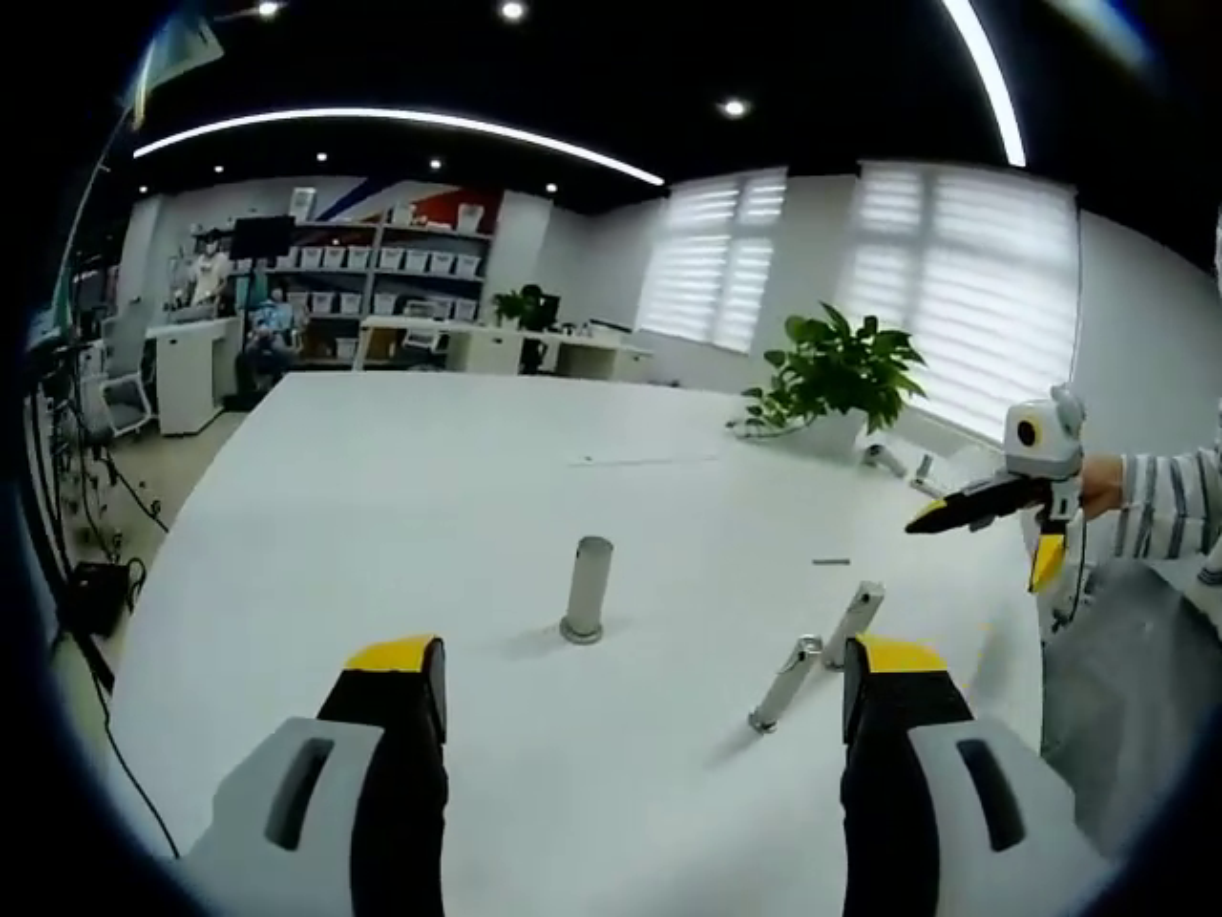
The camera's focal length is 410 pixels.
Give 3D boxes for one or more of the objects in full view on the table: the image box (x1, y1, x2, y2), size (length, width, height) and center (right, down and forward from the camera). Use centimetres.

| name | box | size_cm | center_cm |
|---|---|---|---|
| silver metal cylinder | [748, 636, 823, 734] | [1.6, 0.6, 6.4] | [8.3, 11.7, 16.4] |

